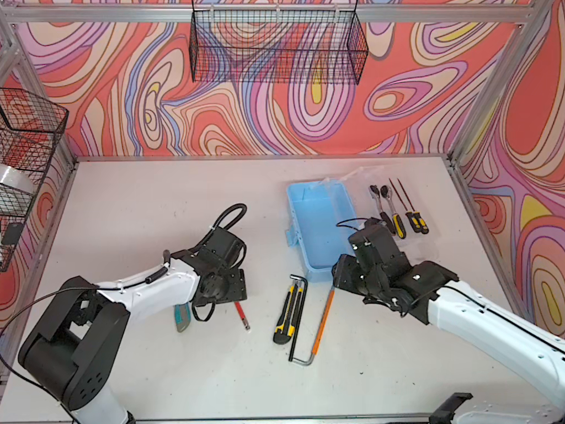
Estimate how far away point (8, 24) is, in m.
0.910
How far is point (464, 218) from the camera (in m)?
1.113
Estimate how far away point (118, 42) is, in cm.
99.4
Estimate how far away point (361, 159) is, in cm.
125.9
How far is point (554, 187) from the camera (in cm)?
88.0
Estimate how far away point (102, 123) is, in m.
1.178
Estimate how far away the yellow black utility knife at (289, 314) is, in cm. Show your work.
Actual size ≈ 13.8 cm
Edges: (281, 344), (297, 285)
Apparent size = √((297 - 281)² + (344 - 285)²) = 61 px
Focal length ≈ 400 px
Distance = focal length × actual size / apparent size = 400 × 13.8 / 61 = 90.5 cm
